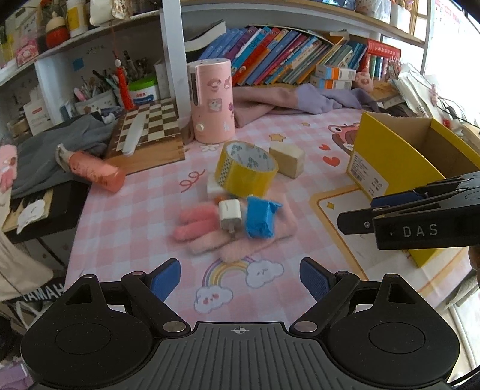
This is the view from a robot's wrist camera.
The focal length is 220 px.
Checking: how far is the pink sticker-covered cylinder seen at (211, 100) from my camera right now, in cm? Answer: 37.1 centimeters.
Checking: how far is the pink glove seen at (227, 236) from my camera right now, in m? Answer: Approximately 0.263 meters.
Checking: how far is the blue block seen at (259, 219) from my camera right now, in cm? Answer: About 24.6 centimeters.
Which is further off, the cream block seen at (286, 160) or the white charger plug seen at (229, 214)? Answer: It's the cream block.
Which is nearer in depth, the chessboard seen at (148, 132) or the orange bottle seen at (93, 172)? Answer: Should be the orange bottle.
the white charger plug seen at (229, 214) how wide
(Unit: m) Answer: Something like 0.027 meters.
